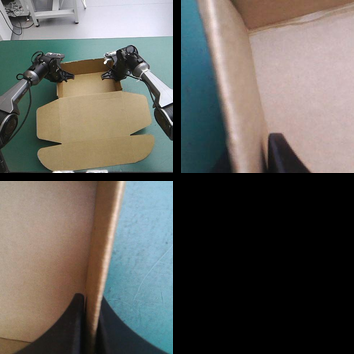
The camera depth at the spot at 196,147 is 181 mm.
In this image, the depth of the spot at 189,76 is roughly 179 mm.
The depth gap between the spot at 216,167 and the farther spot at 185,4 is 86 mm.
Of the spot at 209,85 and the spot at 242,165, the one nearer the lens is the spot at 242,165.
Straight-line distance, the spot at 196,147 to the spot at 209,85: 40 mm.
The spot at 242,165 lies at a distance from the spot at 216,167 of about 8 mm.
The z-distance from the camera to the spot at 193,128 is 181 mm.
